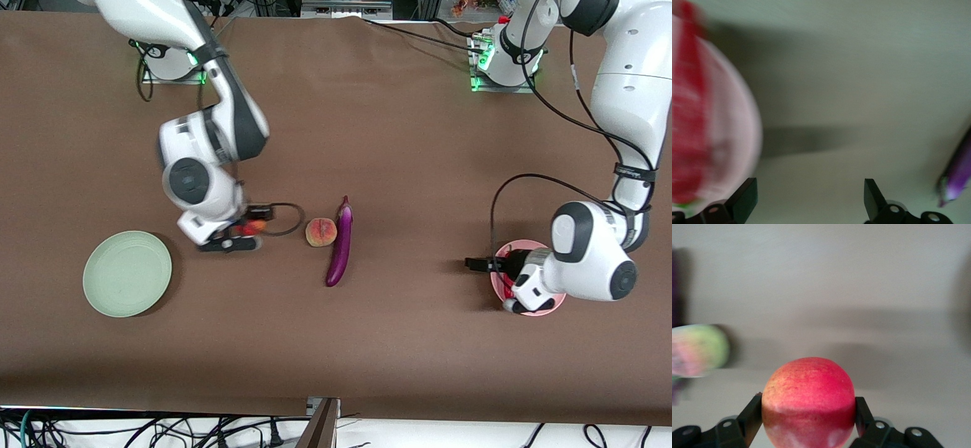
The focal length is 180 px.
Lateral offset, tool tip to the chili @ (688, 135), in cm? Looks like 9.3 cm to the left.
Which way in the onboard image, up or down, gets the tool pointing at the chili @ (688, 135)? Up.
